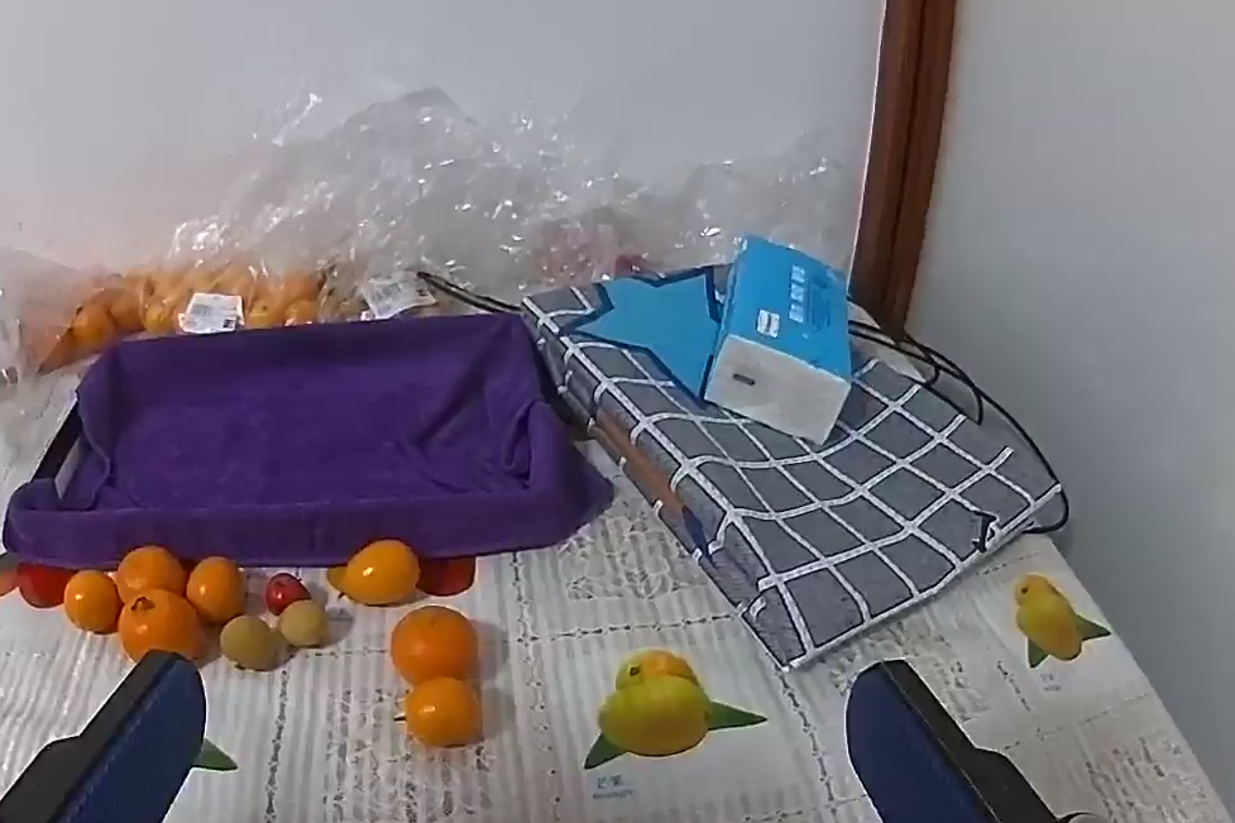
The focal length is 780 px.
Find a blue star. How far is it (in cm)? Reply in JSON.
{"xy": [668, 319], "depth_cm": 55.9}
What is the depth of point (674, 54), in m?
0.635
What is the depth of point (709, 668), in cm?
36.7
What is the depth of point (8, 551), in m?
0.407
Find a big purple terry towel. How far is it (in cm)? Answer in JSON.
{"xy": [259, 444], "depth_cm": 50.5}
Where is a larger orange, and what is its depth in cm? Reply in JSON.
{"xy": [435, 644], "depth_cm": 34.8}
